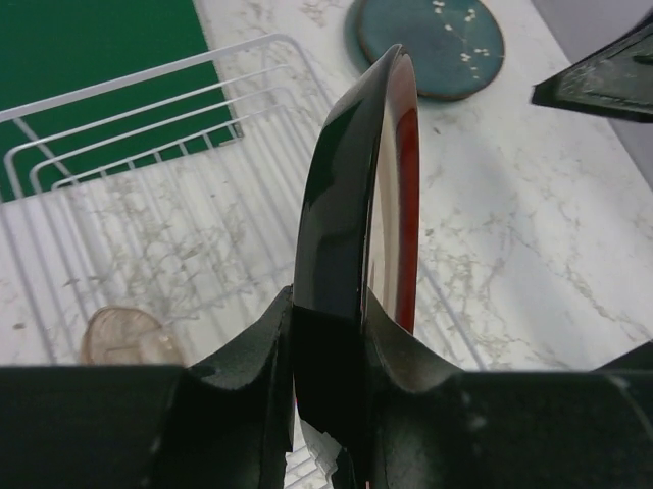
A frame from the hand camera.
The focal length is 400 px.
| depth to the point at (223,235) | 46cm. |
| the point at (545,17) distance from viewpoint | 65cm. |
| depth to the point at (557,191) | 55cm. |
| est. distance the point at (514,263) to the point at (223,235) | 36cm. |
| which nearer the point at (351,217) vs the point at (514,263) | The point at (351,217). |
